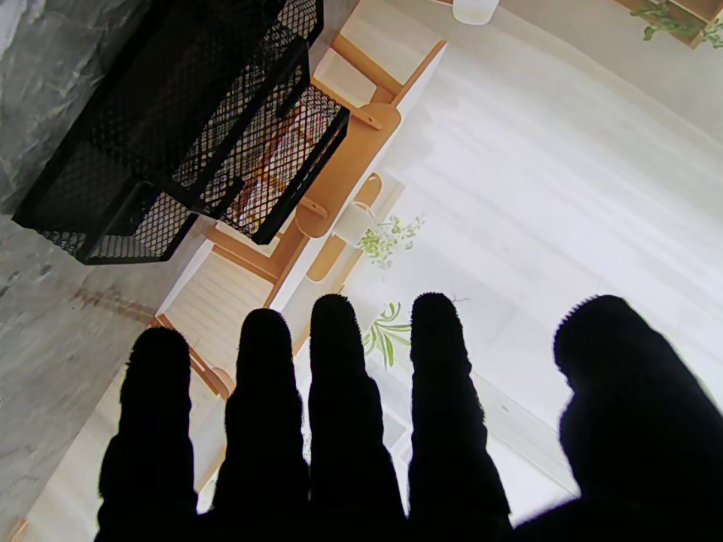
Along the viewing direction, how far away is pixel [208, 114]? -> About 0.247 metres
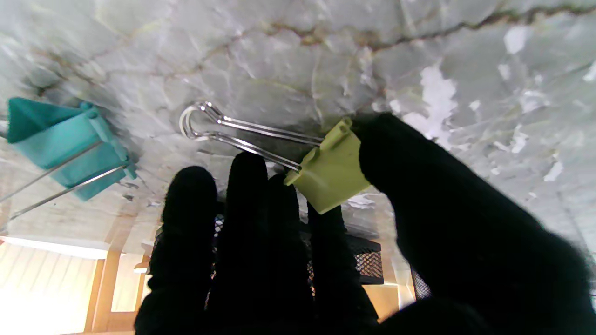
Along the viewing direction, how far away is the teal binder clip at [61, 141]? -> About 0.091 metres
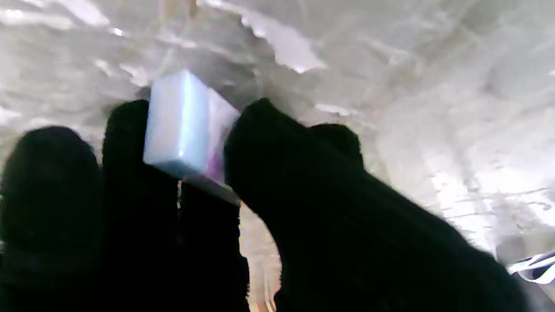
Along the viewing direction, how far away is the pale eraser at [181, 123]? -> About 0.082 metres
